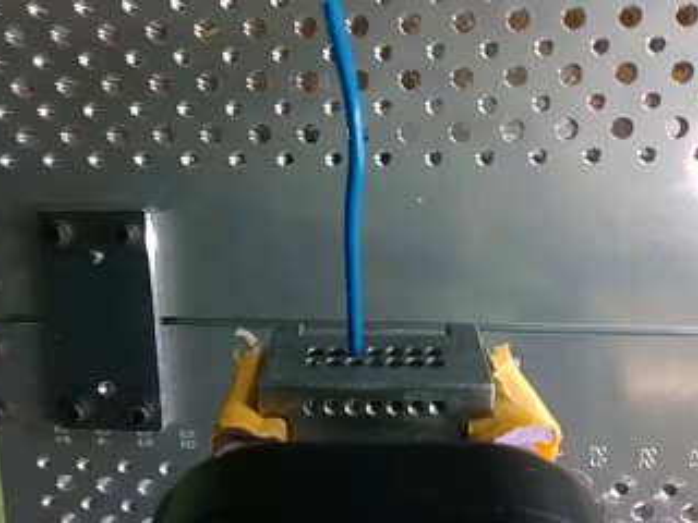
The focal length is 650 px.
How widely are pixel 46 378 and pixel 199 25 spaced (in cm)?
17.0

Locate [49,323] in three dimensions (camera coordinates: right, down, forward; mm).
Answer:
(-132, 28, 294)

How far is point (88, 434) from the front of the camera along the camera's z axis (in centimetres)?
30.4

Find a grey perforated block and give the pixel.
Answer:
(378, 365)

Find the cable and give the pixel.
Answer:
(354,197)

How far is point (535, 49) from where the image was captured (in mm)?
248

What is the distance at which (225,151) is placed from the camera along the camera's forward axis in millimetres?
271

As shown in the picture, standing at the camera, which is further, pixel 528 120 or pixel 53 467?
pixel 53 467

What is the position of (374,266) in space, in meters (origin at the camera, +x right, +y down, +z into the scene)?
(0.010, 0.002, 0.272)

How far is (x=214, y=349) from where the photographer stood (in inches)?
11.35

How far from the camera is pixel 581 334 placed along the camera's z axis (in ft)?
0.871

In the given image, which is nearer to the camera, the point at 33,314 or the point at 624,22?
the point at 624,22

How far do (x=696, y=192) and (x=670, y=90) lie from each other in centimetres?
4.0

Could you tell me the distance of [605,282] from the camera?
26.0 cm

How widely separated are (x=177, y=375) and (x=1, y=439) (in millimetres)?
94

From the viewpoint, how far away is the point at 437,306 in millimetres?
271

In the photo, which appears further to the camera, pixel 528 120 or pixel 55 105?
pixel 55 105

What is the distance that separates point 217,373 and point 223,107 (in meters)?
0.114

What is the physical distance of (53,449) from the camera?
30.8 centimetres
